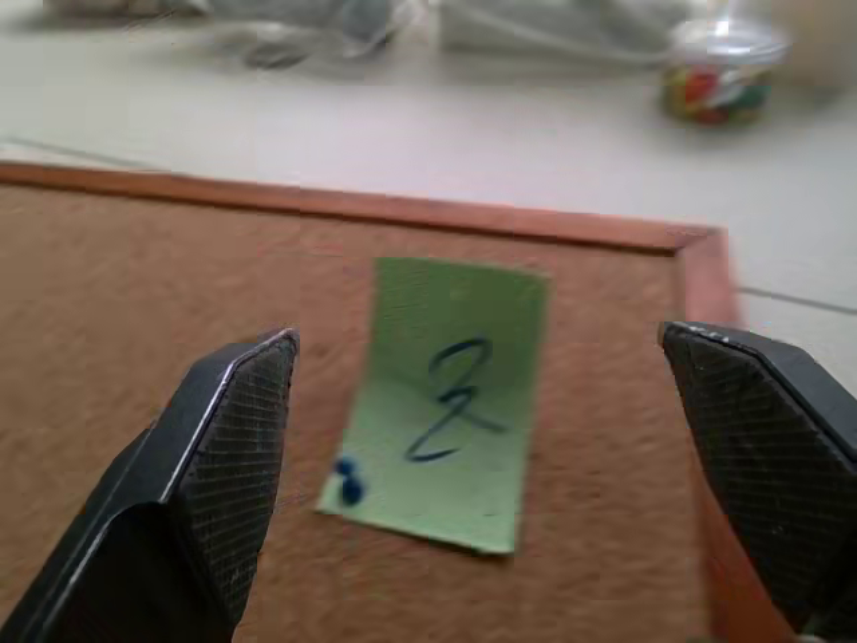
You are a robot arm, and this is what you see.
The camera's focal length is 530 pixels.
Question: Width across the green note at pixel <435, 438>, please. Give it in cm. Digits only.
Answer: 5

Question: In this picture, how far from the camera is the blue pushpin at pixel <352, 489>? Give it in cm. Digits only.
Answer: 14

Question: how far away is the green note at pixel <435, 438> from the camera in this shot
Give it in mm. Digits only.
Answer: 150

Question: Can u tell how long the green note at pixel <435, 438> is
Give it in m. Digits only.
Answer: 0.07

